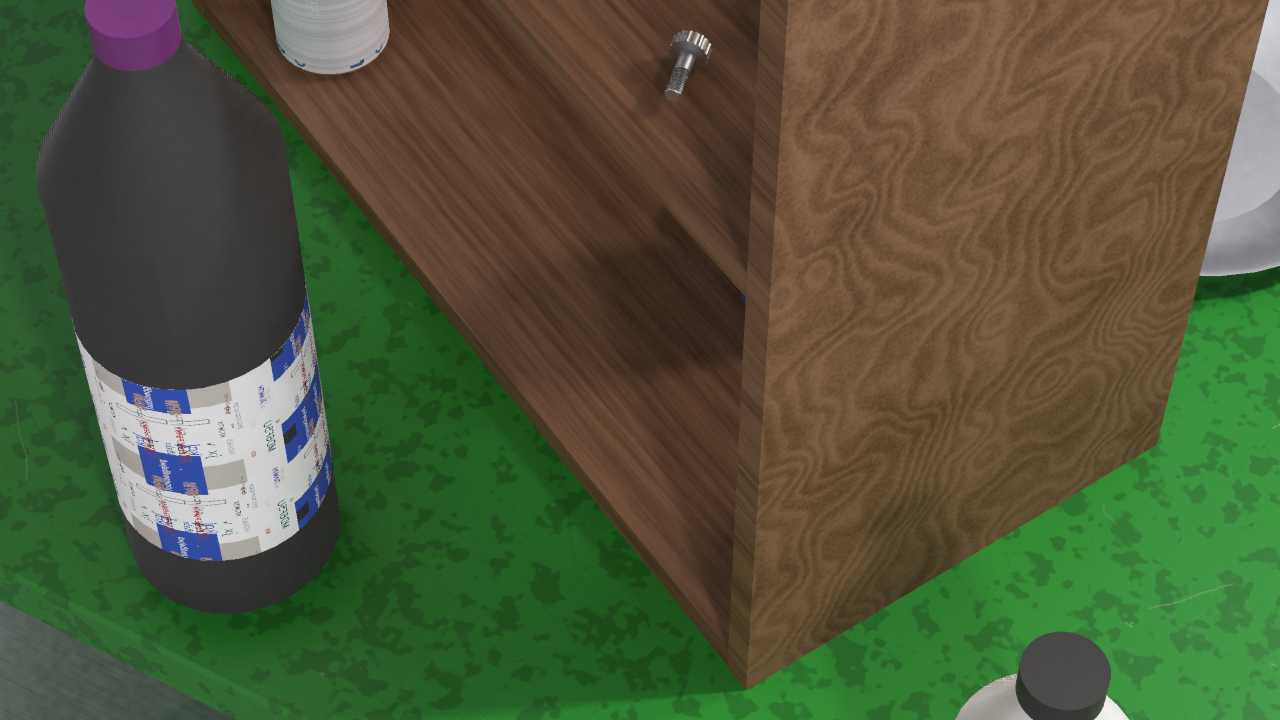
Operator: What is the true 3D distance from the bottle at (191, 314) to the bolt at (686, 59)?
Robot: 19.7 cm
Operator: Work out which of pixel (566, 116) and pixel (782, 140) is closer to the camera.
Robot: pixel (782, 140)
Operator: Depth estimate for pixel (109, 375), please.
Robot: 105.3 cm
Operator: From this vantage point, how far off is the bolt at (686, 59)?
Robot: 99.7 cm
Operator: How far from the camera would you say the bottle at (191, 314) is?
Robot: 101.2 cm
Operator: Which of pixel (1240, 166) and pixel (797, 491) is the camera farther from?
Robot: pixel (1240, 166)
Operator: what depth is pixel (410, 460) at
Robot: 121.6 cm
